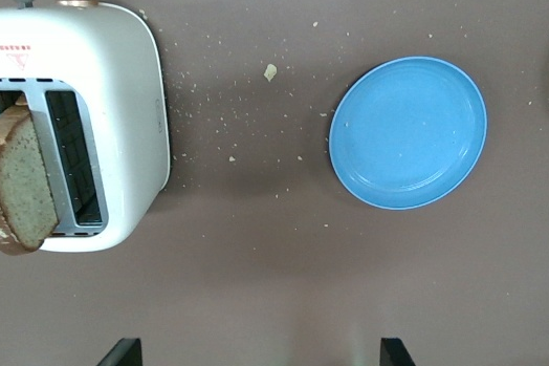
Of the slice and the plate near x=409, y=126, which one is farther from the gripper's fingertips?
Answer:
plate
What horizontal direction, left or right, takes the toaster to the plate near x=409, y=126 in this picture?
Answer:
right
Answer farther or closer: relative to the camera, which way must the toaster move to reach the plate near x=409, y=126?
Answer:
farther
In the image, to move the slice to the toaster, is the direction down or up?
Answer:
up
